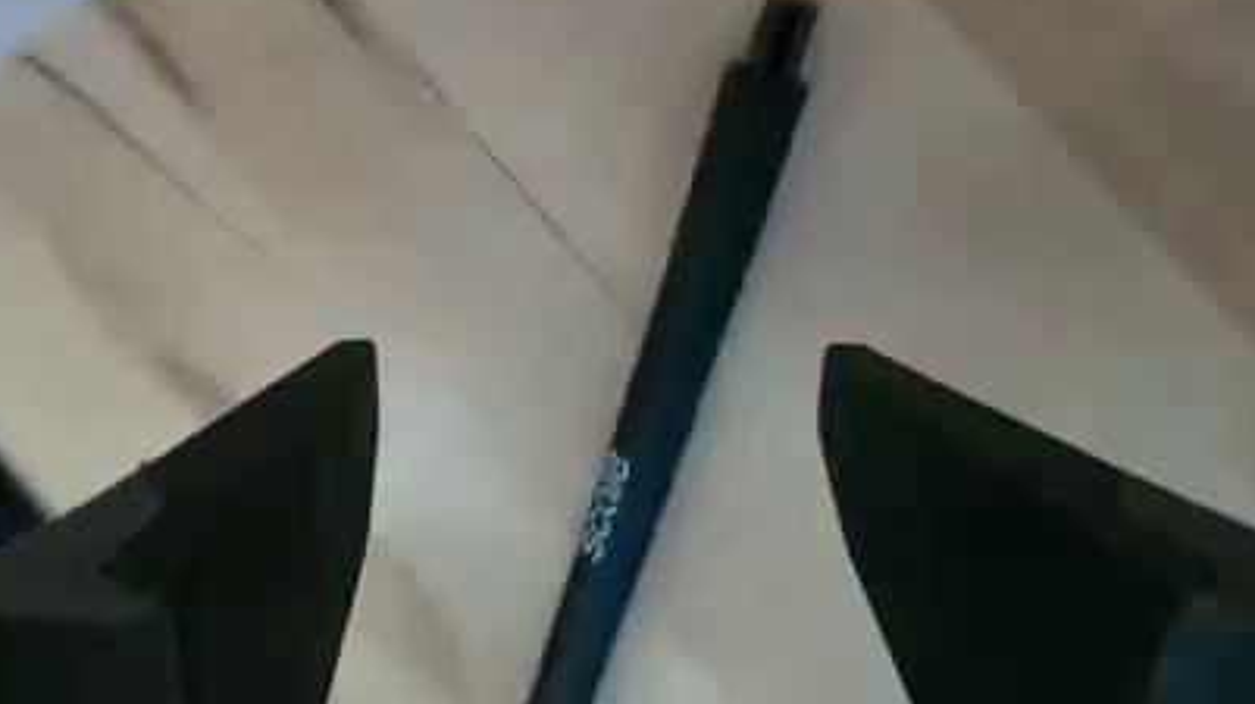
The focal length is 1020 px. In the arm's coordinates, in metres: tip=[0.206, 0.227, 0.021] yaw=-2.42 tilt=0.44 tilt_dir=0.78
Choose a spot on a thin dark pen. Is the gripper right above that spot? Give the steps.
Thin dark pen: at (671, 411)
Where the gripper would land: (686, 292)
Offset right in the picture ≈ 0.000 m
Offset up in the picture ≈ -0.018 m
Picture right, in the arm's axes = (cos(yaw), sin(yaw)) = (cos(-2.42), sin(-2.42)) = (-0.751, -0.661)
Picture up, in the arm's axes = (-sin(yaw), cos(yaw)) = (0.661, -0.751)
Move = offset right × picture right + offset up × picture up = 0.000 × (-0.751, -0.661) + (-0.018) × (0.661, -0.751) = (-0.012, 0.014) m
Goal = tip + move = (0.206, 0.227) + (-0.012, 0.014) = (0.194, 0.241) m
Distance to move = √((-0.012)² + 0.014²) = 0.018 m
Lined up (within 0.02 m)? 0.018 < 0.02, so yes
